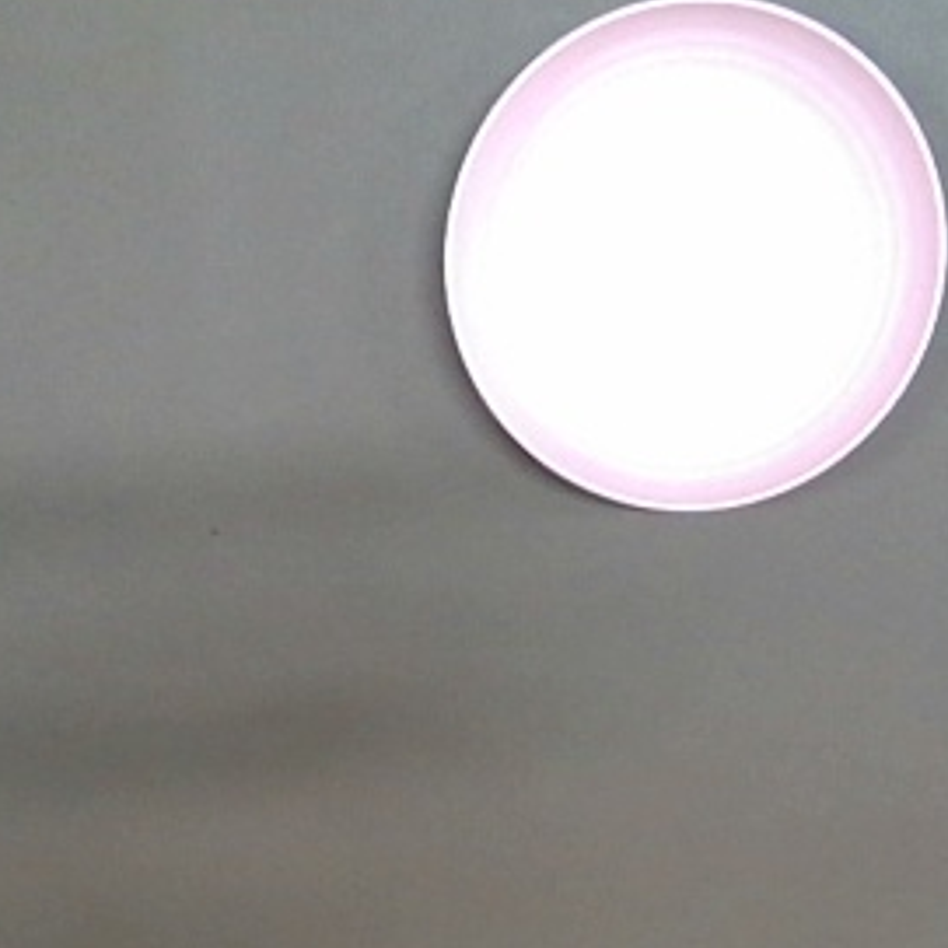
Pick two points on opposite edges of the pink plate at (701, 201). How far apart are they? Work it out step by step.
True size ~ 19.6 cm
Edge pixels: (446, 251), (946, 251)
Apparent size = 946 - 446 = 500 px
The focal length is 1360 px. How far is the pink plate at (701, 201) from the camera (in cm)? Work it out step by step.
Depth = focal length * true size / apparent size = 1360 * 19.6 / 500 = 53.3 cm
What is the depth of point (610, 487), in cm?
55.7
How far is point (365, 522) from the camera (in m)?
0.579
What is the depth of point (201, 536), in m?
0.582
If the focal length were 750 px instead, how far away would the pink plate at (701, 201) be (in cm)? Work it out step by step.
Depth = focal length * true size / apparent size = 750 * 19.6 / 500 = 29.4 cm
